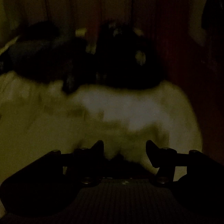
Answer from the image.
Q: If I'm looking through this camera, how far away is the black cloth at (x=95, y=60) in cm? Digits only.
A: 43.8
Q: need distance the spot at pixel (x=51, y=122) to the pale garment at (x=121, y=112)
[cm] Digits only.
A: 24.2
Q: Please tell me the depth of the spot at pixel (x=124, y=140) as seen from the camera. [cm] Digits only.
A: 36.2
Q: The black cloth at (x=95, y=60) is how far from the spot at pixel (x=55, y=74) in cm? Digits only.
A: 18.6
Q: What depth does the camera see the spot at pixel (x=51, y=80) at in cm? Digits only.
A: 50.8
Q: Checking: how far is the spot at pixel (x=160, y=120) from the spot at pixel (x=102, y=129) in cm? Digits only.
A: 18.3
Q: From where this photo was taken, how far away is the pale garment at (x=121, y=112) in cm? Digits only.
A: 41.5
